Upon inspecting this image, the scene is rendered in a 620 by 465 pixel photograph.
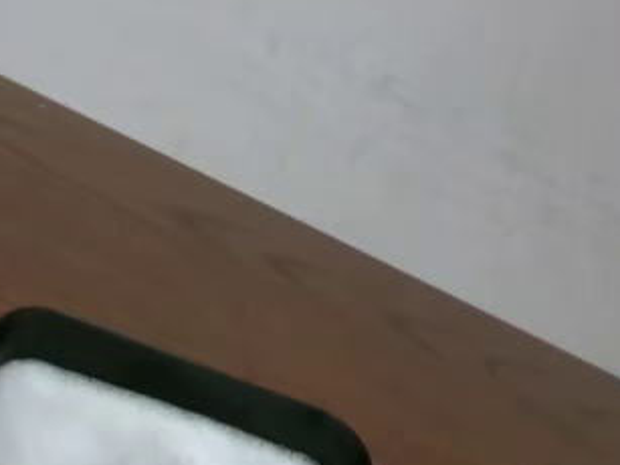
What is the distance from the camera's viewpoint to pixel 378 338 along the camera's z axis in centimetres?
51.2

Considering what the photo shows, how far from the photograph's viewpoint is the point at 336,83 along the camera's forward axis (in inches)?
22.71

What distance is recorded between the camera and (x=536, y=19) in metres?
0.560

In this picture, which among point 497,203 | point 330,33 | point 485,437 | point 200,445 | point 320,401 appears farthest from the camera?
point 497,203

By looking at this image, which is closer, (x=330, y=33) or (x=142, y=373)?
(x=142, y=373)

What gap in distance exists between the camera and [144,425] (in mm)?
296

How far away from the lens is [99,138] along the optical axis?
0.558 metres

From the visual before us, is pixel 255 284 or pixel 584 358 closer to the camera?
pixel 255 284

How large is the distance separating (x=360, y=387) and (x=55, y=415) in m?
0.225

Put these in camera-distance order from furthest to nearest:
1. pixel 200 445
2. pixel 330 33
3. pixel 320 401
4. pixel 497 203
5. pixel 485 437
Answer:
pixel 497 203
pixel 330 33
pixel 485 437
pixel 320 401
pixel 200 445

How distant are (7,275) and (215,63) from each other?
0.942ft

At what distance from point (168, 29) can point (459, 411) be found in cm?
38.3

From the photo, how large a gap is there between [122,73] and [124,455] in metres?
0.386

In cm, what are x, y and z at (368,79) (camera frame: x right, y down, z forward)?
(4.7, -12.8, 57.6)

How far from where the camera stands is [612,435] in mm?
580

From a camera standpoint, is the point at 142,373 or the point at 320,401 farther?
the point at 320,401

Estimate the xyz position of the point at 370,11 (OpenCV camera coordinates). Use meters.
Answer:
(0.047, -0.178, 0.553)

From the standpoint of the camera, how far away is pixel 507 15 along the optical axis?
0.559 meters

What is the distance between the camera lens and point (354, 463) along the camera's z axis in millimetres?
318

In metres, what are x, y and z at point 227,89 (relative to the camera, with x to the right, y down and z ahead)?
(-0.074, -0.123, 0.576)

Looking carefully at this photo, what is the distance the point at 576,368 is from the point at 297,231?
30.6 cm

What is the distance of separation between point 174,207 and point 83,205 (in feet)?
0.281

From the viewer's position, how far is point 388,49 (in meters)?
0.566
